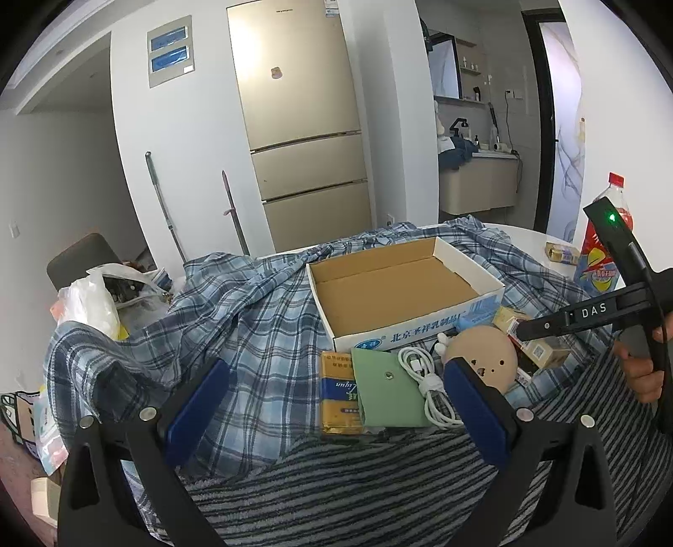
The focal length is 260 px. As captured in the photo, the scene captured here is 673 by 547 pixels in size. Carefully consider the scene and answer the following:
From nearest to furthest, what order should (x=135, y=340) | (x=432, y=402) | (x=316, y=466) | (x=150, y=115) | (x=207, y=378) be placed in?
(x=207, y=378)
(x=316, y=466)
(x=432, y=402)
(x=135, y=340)
(x=150, y=115)

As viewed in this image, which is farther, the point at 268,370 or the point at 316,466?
the point at 268,370

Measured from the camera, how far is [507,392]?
0.21m

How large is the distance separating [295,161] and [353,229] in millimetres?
460

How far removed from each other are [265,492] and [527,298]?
40.5 centimetres

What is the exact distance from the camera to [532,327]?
0.610ft

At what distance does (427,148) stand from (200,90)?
1.43 m

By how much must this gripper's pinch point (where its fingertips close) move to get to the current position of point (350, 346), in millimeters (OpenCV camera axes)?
(15, 31, 137)

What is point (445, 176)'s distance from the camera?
55.94 inches

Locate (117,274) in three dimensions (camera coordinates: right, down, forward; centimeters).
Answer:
(-39.4, -1.6, 34.0)

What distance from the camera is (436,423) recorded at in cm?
18.5

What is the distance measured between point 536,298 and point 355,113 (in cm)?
110.4

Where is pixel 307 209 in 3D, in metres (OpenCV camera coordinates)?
(-0.139, -0.359, 1.206)

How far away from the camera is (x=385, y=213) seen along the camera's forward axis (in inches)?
68.09

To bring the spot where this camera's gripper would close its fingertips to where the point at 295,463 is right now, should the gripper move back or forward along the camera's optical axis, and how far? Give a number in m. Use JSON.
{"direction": "forward", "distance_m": 0.028}

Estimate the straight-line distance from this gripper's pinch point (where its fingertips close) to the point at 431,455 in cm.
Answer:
12.2

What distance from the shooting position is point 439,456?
6.04 inches

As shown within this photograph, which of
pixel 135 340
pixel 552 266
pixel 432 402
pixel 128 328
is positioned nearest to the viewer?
pixel 432 402

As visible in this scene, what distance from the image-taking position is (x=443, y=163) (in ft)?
4.42

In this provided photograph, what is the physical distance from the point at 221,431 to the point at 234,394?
52 mm

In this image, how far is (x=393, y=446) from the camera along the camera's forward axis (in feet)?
0.55

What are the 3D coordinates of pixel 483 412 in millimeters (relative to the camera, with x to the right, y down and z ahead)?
(50, 44, 69)

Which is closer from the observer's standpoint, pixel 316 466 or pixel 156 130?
pixel 316 466

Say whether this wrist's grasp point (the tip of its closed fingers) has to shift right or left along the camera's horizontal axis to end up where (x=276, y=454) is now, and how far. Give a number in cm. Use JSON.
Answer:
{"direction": "left", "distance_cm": 5.4}

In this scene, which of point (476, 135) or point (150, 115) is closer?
point (150, 115)

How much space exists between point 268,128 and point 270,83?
0.22m

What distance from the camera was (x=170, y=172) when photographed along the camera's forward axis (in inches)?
51.47
